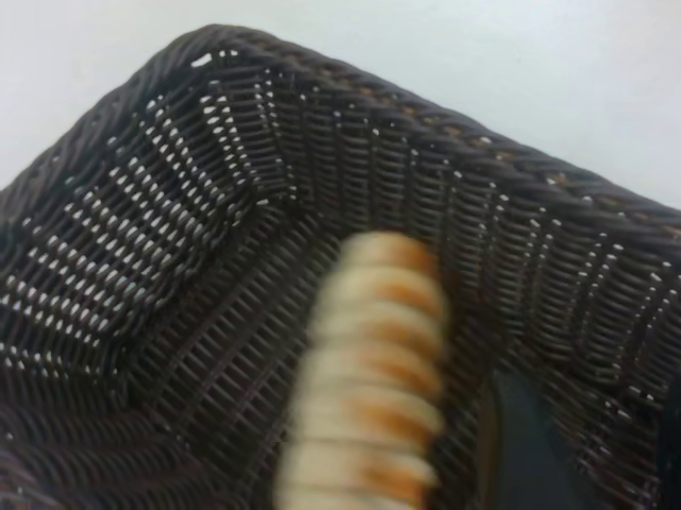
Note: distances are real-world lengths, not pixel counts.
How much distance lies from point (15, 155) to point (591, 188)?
35.7 centimetres

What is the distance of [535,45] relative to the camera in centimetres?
38.7

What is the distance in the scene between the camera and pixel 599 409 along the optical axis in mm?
269

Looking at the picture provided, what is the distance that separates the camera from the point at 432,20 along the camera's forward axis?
413 mm

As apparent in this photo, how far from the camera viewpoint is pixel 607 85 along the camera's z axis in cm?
36.3

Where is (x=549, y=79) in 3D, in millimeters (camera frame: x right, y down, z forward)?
(123, -104, 372)

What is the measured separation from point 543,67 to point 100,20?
12.26 inches

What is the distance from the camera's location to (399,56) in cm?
40.3

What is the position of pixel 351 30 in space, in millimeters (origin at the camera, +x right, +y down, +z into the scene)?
(11, -150, 422)

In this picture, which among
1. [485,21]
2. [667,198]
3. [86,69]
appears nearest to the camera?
[667,198]

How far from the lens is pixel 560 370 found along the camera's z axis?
10.99 inches

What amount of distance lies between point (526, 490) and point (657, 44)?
358 millimetres

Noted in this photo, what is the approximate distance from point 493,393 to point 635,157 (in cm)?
15.2

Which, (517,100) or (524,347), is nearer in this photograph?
(524,347)

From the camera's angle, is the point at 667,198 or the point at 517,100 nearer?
the point at 667,198

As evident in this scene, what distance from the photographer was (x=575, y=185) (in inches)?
8.65

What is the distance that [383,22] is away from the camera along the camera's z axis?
1.379 ft

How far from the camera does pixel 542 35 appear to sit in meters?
0.390

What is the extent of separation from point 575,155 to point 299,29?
0.201m

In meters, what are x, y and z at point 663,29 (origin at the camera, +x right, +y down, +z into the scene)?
(0.190, -0.134, 0.376)

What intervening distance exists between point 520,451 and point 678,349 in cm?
15.5

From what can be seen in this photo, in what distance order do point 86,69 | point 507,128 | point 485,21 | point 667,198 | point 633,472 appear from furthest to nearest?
point 86,69 → point 485,21 → point 507,128 → point 667,198 → point 633,472

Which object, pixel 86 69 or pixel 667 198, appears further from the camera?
pixel 86 69
